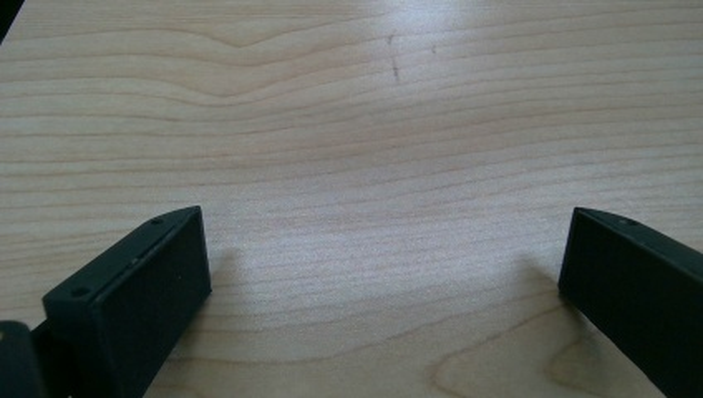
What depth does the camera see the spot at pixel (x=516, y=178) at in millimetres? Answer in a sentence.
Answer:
The distance between the lens and the spot at pixel (x=516, y=178) is 109 millimeters.
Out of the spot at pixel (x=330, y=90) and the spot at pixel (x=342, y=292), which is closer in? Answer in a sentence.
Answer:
Looking at the spot at pixel (x=330, y=90) and the spot at pixel (x=342, y=292), what sits nearer the lens is the spot at pixel (x=342, y=292).
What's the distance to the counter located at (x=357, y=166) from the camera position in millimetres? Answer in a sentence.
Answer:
The camera is separated from the counter located at (x=357, y=166) by 111 millimeters.
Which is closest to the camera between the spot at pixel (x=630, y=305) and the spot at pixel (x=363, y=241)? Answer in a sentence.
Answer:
Between the spot at pixel (x=363, y=241) and the spot at pixel (x=630, y=305), the nearer to the camera turns out to be the spot at pixel (x=630, y=305).
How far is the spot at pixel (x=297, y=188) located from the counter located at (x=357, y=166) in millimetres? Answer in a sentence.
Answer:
The spot at pixel (x=297, y=188) and the counter located at (x=357, y=166) are 19 millimeters apart.
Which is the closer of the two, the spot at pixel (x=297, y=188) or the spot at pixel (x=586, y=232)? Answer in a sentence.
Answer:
In the depth comparison of the spot at pixel (x=297, y=188) and the spot at pixel (x=586, y=232), the closer one is the spot at pixel (x=586, y=232).
